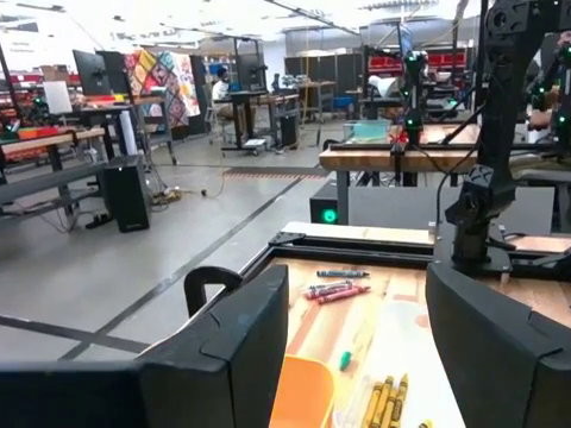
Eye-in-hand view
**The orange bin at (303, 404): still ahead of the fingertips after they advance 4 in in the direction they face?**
Yep.

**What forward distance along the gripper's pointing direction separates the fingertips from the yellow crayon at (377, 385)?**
Roughly 9.4 in ahead of the tips.

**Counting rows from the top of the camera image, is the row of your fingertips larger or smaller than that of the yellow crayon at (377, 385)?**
The row number is smaller for the fingertips.

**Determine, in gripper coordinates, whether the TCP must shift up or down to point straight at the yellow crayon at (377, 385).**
Move down.

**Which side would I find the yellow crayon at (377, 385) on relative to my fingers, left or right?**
Should be right.

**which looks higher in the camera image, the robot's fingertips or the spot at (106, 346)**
In the camera image, the robot's fingertips appear higher than the spot at (106, 346).

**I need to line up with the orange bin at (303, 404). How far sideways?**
1.3 in left, approximately.

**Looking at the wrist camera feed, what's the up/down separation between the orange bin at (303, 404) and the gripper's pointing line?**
Around 9.7 in down, I think.

